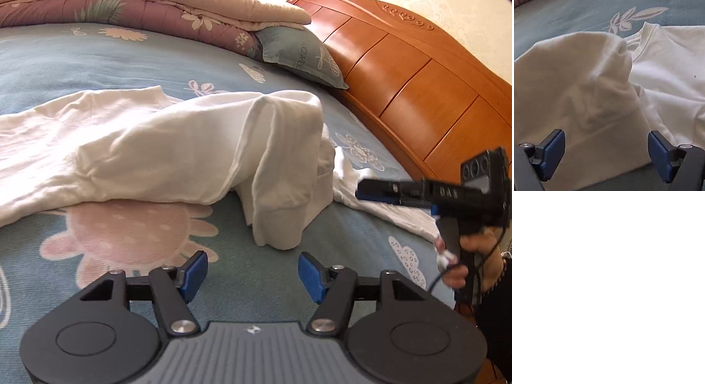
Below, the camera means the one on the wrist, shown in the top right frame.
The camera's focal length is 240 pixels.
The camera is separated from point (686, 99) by twenty centimetres.
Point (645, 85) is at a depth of twenty-six centimetres.
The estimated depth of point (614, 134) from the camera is eighteen centimetres.
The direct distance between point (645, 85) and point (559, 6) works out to fifty centimetres.
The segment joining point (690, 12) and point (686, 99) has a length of eighteen centimetres.
